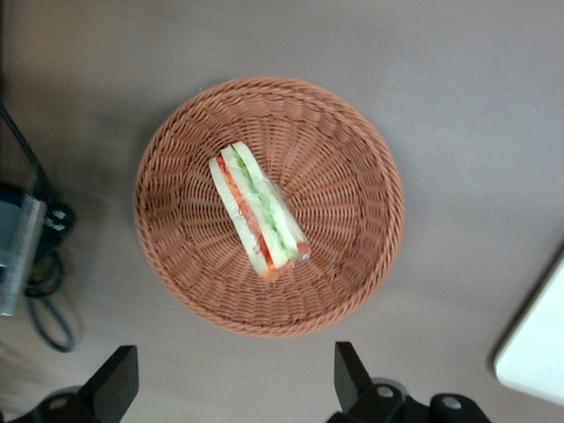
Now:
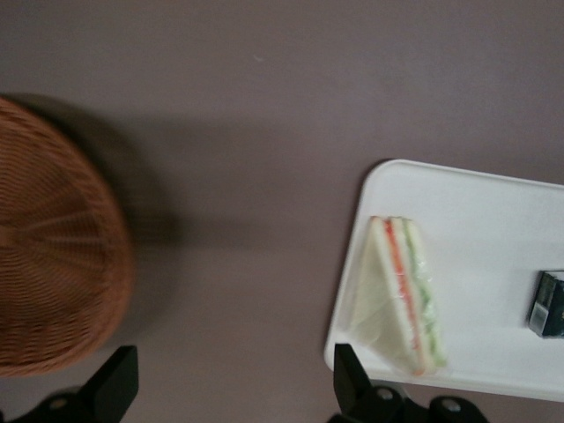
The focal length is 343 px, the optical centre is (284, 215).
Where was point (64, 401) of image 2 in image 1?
on the gripper
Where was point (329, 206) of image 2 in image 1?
[543, 239]
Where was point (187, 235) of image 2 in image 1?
[416, 241]
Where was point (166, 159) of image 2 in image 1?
[425, 174]
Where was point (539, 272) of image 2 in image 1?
out of view
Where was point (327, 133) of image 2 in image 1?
out of view
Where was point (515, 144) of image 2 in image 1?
out of view
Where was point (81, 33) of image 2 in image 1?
[397, 60]
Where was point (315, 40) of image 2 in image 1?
out of view
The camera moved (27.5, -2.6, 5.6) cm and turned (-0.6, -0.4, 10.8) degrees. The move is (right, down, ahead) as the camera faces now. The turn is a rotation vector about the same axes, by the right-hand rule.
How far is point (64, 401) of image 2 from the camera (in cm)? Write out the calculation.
Match in image 1: it moves with the camera, so can't triangulate
Estimated depth ≈ 9.8 cm
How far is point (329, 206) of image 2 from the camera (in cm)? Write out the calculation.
Match in image 1: (543, 239)
Lens distortion: small
Without the rotation = (543, 239) rotated by (0.6, 0.4, -10.8) degrees = (546, 186)
Parallax in x = 546 - 329 = 217 px
Pixels from centre = 546 - 284 = 262 px
Depth = (focal length · move right - pixels from centre · move ahead) / parallax = (343 · 27.5 - 262 · 5.6) / 217 = (9432.5 - 1467.2) / 217 = 7965.3 / 217 = 36.7 cm
